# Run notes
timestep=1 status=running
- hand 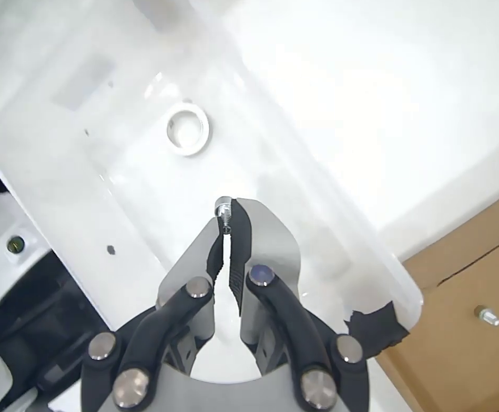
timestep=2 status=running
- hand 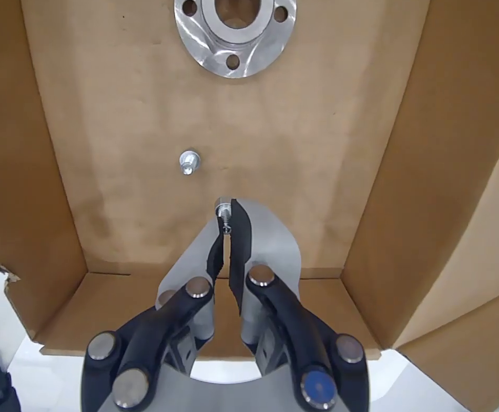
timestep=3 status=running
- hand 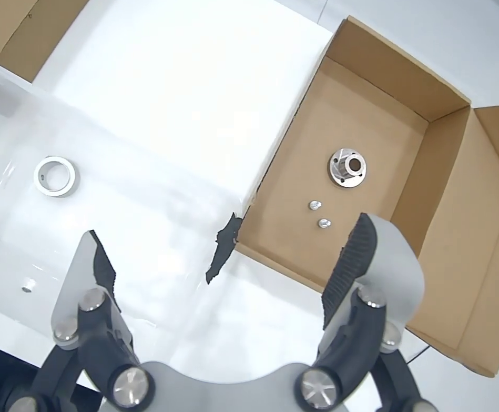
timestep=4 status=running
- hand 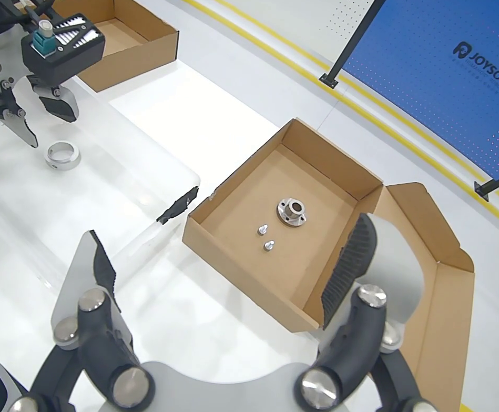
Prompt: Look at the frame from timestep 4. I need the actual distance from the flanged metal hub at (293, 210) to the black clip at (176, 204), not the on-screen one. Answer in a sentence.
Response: As the crow flies, the flanged metal hub at (293, 210) to the black clip at (176, 204) is 21.7 cm.

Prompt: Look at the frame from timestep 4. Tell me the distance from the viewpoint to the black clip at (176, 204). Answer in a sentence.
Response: The z-distance from the camera to the black clip at (176, 204) is 28.9 cm.

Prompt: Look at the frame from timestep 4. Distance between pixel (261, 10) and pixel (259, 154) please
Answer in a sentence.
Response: As the crow flies, pixel (261, 10) to pixel (259, 154) is 187.1 cm.

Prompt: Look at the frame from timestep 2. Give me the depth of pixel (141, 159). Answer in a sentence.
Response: Along the camera's viewing axis, pixel (141, 159) is 15.4 cm out.

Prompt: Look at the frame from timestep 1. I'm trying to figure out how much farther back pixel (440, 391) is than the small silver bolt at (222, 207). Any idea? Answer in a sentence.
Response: The depth of pixel (440, 391) exceeds that of the small silver bolt at (222, 207) by 13.3 cm.

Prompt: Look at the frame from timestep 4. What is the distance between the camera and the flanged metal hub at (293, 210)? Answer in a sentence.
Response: The flanged metal hub at (293, 210) appears at a camera distance of 43.9 cm.

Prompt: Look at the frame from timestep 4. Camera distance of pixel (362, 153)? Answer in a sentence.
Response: Along the camera's viewing axis, pixel (362, 153) is 162.8 cm out.

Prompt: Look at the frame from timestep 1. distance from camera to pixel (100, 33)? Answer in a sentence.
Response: The distance from the camera to pixel (100, 33) comes out to 18.5 cm.

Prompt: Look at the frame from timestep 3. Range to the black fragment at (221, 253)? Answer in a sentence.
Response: The range from the camera to the black fragment at (221, 253) is 24.8 cm.

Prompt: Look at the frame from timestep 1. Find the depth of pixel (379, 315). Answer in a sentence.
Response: Looking through the camera, pixel (379, 315) is about 17.6 cm away.

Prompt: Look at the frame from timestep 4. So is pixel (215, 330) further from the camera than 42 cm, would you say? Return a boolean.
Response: false

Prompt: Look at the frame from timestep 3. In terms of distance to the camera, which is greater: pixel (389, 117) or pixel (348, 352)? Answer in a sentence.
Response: Between pixel (389, 117) and pixel (348, 352), the one lying at greater depth is pixel (389, 117).

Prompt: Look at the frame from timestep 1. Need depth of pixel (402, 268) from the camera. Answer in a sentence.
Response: The estimated depth of pixel (402, 268) from the camera is 16.5 cm.

